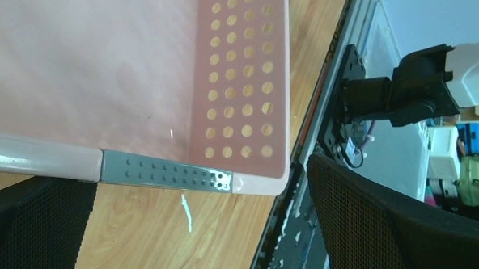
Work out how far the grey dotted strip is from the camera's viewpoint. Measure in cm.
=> 12.9
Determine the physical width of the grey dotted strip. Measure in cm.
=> 1.0
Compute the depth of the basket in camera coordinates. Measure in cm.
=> 21.6
